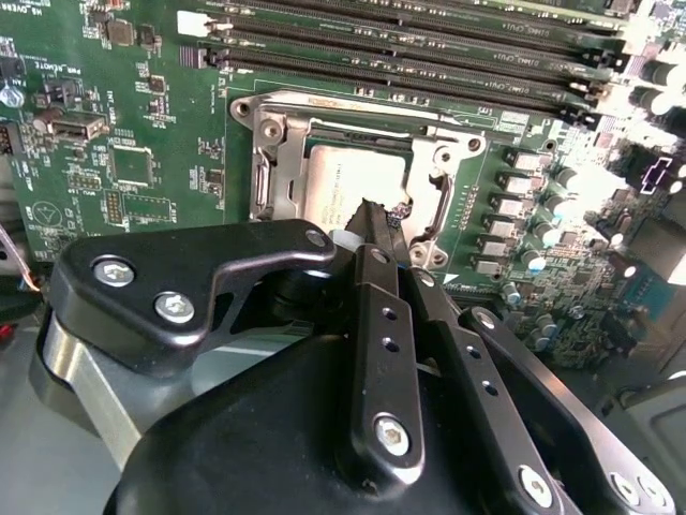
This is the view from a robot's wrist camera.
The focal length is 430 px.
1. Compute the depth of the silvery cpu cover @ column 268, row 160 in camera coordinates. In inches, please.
6.7 inches
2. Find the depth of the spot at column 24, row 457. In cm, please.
15.8 centimeters
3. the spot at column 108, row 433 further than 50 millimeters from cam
yes
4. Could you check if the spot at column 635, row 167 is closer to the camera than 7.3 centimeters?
no
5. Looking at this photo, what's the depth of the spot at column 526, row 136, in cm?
17.3 centimeters
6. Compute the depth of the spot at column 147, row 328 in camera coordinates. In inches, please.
2.7 inches
